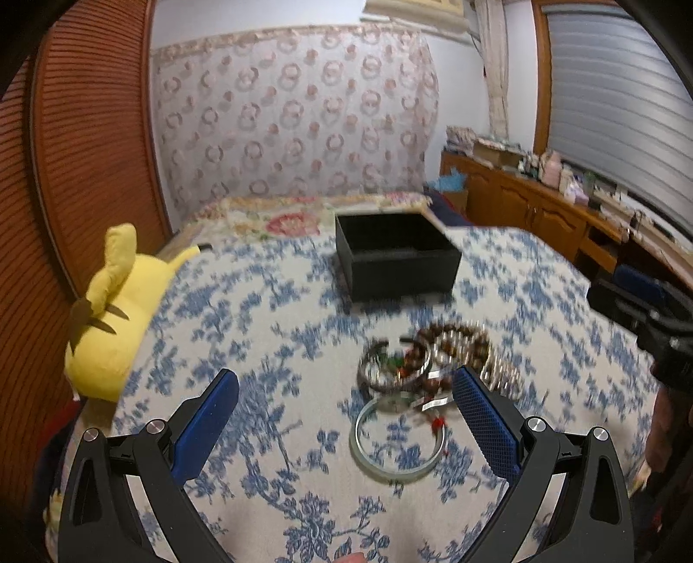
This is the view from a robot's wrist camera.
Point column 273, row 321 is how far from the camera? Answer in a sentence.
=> Seen from the camera, point column 273, row 321 lies at a depth of 10.9 inches.
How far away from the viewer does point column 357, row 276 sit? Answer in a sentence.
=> As far as I can tell, point column 357, row 276 is 10.8 inches from the camera.
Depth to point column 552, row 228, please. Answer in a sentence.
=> The depth of point column 552, row 228 is 44.3 inches.
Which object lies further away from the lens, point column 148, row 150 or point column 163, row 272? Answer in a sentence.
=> Comparing point column 163, row 272 and point column 148, row 150, the more distant object is point column 148, row 150.
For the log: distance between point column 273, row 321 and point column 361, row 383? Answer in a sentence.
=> In the real scene, point column 273, row 321 and point column 361, row 383 are separated by 4.7 inches, point to point.
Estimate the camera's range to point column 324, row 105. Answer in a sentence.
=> Point column 324, row 105 is at a depth of 66.7 inches.
